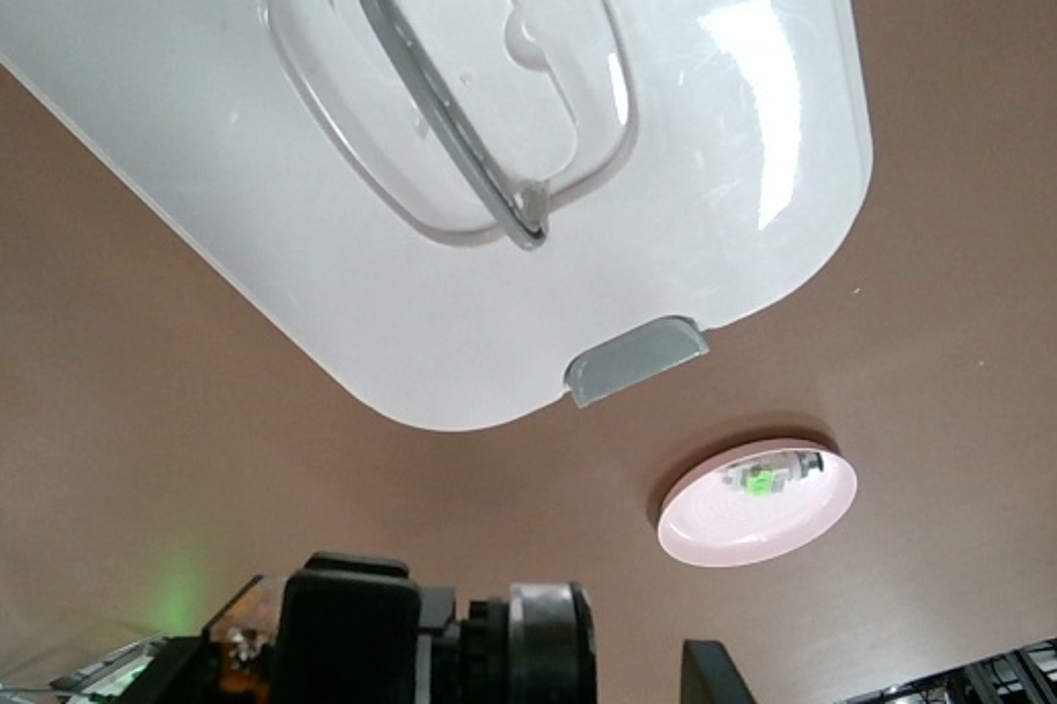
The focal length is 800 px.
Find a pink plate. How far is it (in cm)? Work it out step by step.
Pixel: (757, 502)
Opposite edges: (660, 534), (852, 470)
Apparent span = √((852 - 660)² + (534 - 470)²) = 202 px
Physical span ≈ 17.8 cm
Distance from the camera = focal length × physical span / apparent span = 800 × 17.8 / 202 = 70.5 cm
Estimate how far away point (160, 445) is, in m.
0.578
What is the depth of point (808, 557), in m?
0.830
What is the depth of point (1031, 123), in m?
0.473
